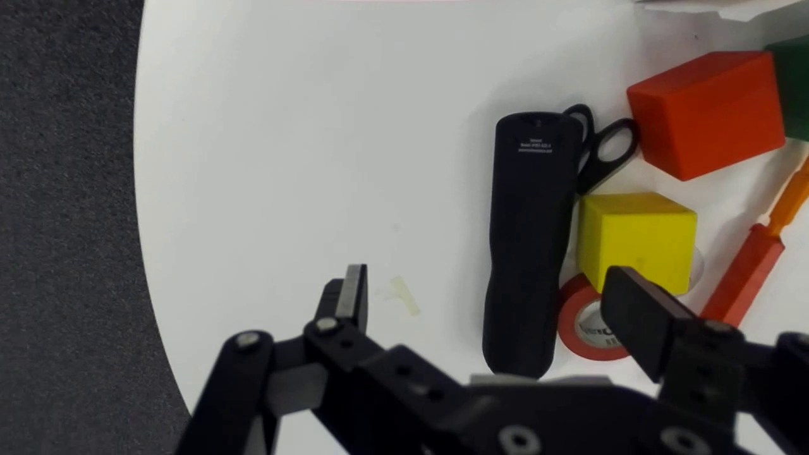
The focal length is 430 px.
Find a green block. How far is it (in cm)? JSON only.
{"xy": [790, 83], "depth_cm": 22.7}
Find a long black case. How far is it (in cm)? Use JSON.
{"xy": [531, 234], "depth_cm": 27.4}
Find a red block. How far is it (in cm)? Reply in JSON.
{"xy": [714, 117], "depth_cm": 21.7}
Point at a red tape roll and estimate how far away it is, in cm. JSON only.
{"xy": [578, 344], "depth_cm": 30.9}
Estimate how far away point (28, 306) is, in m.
1.38
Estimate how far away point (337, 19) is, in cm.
26.7
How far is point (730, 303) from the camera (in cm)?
28.4
